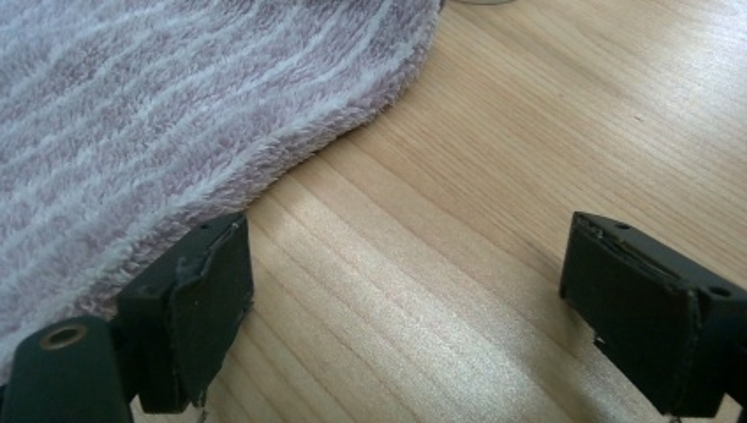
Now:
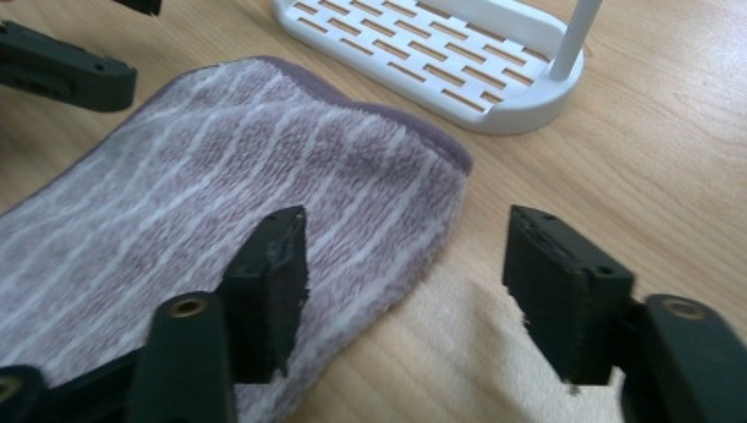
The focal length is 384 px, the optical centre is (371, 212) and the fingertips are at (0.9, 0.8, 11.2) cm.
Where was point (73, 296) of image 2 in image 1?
out of view
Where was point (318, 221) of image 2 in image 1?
[280, 47]
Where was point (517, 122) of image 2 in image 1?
out of view
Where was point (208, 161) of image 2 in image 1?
out of view
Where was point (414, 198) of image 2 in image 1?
[385, 18]
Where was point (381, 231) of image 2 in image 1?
[348, 59]
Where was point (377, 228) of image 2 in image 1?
[343, 56]
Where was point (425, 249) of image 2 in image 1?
[393, 73]
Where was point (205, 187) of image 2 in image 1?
[158, 11]
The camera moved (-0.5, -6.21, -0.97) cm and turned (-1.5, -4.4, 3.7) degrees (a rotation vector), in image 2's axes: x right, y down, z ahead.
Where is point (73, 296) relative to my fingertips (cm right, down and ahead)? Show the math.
Same point in image 1: out of view, so can't triangulate
Estimated depth ≈ 14.0 cm
Right of the camera = (x − centre x) × depth / focal length = (73 − 371) × 14.0 / 384 = -10.9 cm
Down from the camera = (y − centre y) × depth / focal length = (296 − 212) × 14.0 / 384 = 3.1 cm
From the fingertips = (right, down, depth) − fingertips = (-10.9, 3.1, 14.0) − (0.9, 0.8, 11.2) = (-11.8, 2.3, 2.8) cm
Between the fingers? no
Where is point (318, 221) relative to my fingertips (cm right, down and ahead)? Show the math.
Same point in image 1: (280, 47)
Lens distortion: small
Without the rotation = (280, 47) rotated by (1.5, 4.4, -3.7) degrees = (299, 43)
Disparity in y = 43 − 221 = -178 px
Pixels from centre = 43 − 212 = -169 px
Depth = (focal length × move down − pixels from centre × move ahead) / disparity = (384 × (-6.21) − (-169) × (-0.97)) / (-178) = (-2384.64 − 163.93) / (-178) = -2548.57 / (-178) = 14.3 cm
Right of the camera = (x − centre x) × depth / focal length = (318 − 371) × 14.3 / 384 = -2.0 cm
Down from the camera = (y − centre y) × depth / focal length = (221 − 212) × 14.3 / 384 = 0.3 cm
From the fingertips = (right, down, depth) − fingertips = (-2.0, 0.3, 14.3) − (0.9, 0.8, 11.2) = (-2.9, -0.5, 3.1) cm
Between the fingers? no
